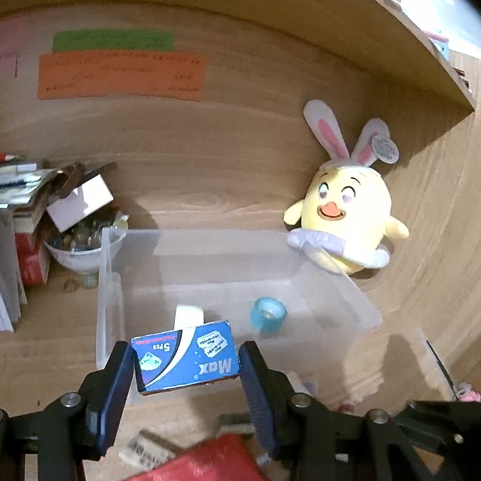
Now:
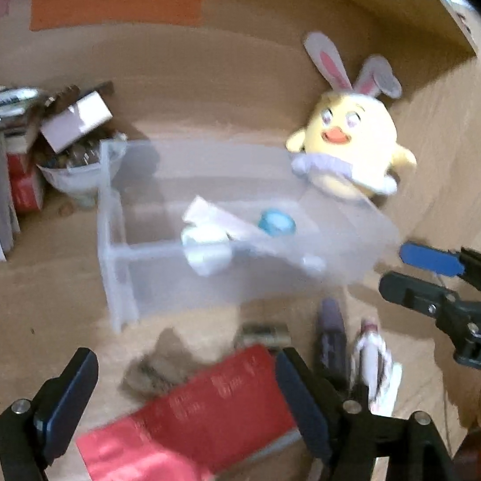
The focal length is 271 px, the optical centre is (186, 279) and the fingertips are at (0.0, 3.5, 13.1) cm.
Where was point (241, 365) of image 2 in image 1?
[215, 451]
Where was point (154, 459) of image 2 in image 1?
out of view
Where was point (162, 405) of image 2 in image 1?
[147, 478]
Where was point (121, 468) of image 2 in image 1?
out of view
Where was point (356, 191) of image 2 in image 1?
[345, 271]
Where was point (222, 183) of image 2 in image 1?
[218, 267]
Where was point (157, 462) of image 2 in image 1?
out of view
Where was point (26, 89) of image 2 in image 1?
[32, 171]
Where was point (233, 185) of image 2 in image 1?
[229, 269]
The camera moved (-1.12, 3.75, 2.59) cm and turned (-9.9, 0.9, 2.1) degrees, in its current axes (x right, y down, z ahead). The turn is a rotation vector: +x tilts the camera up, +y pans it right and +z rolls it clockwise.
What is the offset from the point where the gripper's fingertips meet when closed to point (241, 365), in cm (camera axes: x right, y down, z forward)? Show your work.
In image 1: (215, 451)
Lens distortion: too large to triangulate
Estimated depth ≈ 14.4 cm
Right of the camera ≈ 3.1 cm
Down from the camera ≈ 4.8 cm
From the fingertips = (right, down, depth) - fingertips = (3.1, 4.8, 14.4) - (0.0, 3.5, 13.1) = (3.1, 1.3, 1.3) cm
If I closed now, would that point be between the fingertips? maybe
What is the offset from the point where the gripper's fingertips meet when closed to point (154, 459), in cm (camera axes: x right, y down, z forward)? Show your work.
In image 1: out of view, so can't triangulate
Estimated depth ≈ 12.0 cm
Right of the camera ≈ -1.7 cm
Down from the camera ≈ 9.5 cm
From the fingertips = (right, down, depth) - fingertips = (-1.7, 9.5, 12.0) - (0.0, 3.5, 13.1) = (-1.7, 6.0, -1.1) cm
If I closed now, would that point be between the fingertips? no
